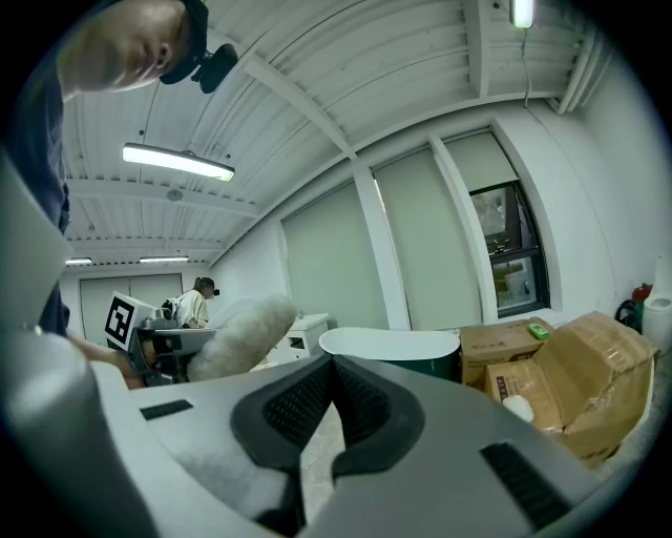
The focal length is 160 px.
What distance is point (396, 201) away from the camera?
1540 millimetres

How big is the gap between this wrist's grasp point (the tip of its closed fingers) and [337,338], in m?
1.568

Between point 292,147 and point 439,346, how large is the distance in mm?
2413

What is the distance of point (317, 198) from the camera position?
2.018m

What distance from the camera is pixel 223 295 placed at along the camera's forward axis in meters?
3.600

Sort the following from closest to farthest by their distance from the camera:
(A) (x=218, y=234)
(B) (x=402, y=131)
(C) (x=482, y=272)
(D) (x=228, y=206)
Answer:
(C) (x=482, y=272) → (B) (x=402, y=131) → (D) (x=228, y=206) → (A) (x=218, y=234)

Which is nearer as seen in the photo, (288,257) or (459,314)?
(459,314)

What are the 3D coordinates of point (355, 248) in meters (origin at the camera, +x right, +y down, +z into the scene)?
(0.178, -0.283, 1.804)

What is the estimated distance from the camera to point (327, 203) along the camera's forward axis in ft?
6.433

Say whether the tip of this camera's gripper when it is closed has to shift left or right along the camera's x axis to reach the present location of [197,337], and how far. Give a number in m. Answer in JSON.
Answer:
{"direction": "left", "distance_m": 0.167}

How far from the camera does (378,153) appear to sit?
1417 millimetres

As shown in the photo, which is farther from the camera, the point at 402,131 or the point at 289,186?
the point at 289,186

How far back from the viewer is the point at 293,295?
2346 mm

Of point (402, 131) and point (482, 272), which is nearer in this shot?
point (482, 272)

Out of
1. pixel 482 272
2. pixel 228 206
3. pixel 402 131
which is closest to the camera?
pixel 482 272

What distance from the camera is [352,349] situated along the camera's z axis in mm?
1557

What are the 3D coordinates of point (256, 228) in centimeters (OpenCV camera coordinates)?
(-148.2, -79.2, 256.5)

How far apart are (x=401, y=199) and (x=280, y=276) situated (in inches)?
75.23

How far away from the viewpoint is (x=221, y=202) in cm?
176.1

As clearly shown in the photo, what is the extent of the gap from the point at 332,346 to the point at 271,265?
1634 millimetres

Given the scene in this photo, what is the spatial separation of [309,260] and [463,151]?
2220 millimetres

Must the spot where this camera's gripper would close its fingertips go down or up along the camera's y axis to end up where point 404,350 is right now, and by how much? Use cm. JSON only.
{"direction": "down", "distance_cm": 65.9}

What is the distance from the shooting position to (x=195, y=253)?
120.05 inches

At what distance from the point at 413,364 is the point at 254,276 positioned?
2.745 m

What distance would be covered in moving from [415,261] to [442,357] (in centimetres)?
95.0

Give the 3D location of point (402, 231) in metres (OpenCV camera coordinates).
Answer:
(0.648, -0.428, 1.543)

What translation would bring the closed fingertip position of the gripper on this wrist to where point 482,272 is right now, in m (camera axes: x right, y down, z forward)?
(1.198, -0.056, 0.952)
